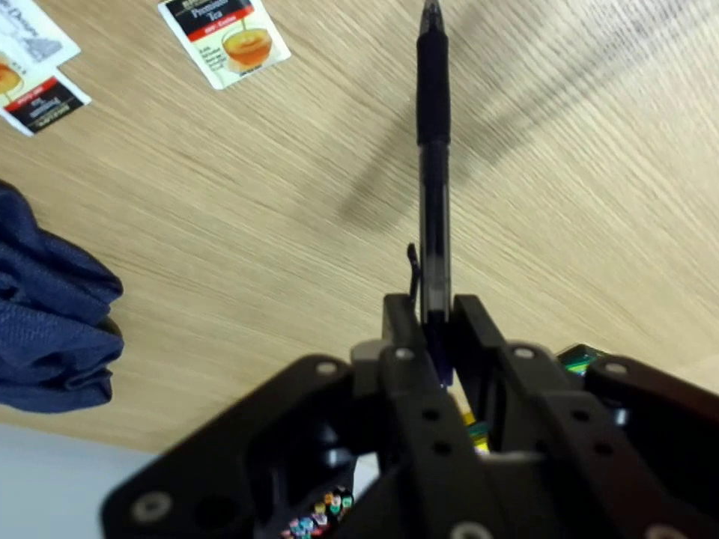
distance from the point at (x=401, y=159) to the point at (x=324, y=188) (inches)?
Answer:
2.5 in.
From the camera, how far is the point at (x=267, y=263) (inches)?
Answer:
19.8 in.
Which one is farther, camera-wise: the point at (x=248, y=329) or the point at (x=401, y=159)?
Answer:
The point at (x=248, y=329).
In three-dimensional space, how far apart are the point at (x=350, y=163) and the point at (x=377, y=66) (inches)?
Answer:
3.3 in.
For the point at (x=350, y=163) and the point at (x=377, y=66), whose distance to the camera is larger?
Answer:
The point at (x=350, y=163).
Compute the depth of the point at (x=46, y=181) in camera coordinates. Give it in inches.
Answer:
15.9 in.
